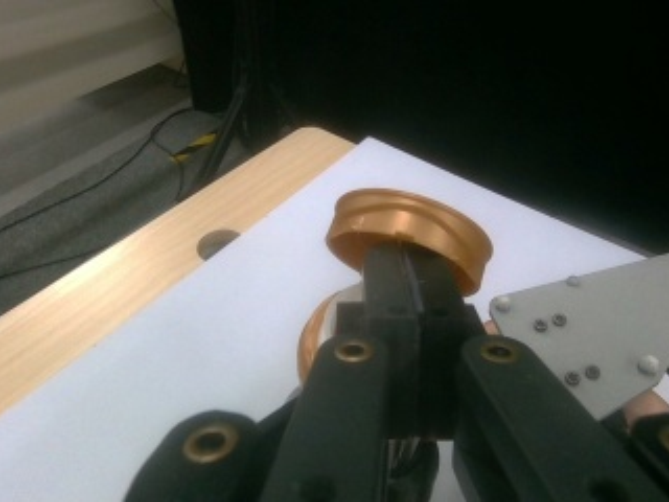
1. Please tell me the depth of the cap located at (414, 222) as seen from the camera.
The cap located at (414, 222) has a depth from the camera of 14.2 centimetres.
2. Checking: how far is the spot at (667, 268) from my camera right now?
From where the picture was taken, the spot at (667, 268) is about 15.9 centimetres away.
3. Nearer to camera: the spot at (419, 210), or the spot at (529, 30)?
Of the spot at (529, 30) and the spot at (419, 210), the one nearer the lens is the spot at (419, 210).
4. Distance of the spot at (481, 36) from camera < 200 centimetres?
Yes
